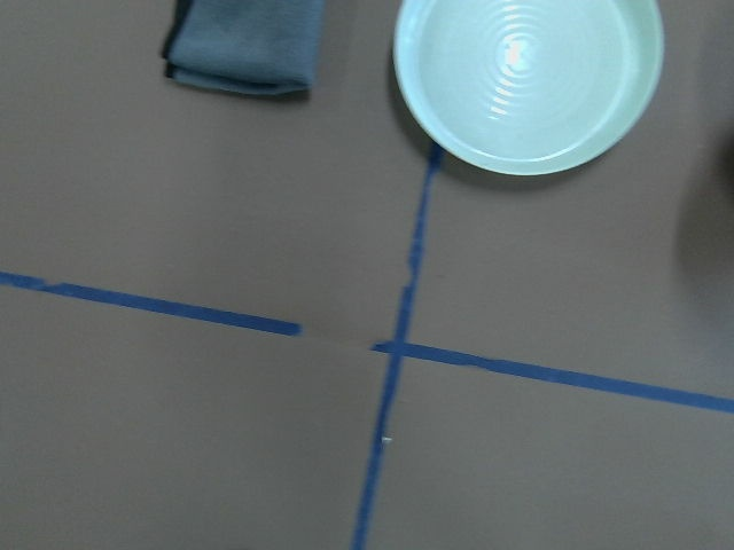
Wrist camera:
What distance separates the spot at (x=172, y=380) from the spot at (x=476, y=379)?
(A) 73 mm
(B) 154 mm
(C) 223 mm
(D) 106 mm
C
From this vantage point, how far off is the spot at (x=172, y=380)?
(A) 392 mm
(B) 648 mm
A
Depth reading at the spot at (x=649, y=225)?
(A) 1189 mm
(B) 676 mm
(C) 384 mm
C
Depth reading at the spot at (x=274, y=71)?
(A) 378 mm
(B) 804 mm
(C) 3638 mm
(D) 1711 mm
A
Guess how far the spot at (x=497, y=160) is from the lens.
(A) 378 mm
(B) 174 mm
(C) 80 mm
A
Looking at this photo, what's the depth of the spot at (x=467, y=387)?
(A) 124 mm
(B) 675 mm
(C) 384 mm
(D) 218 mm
C
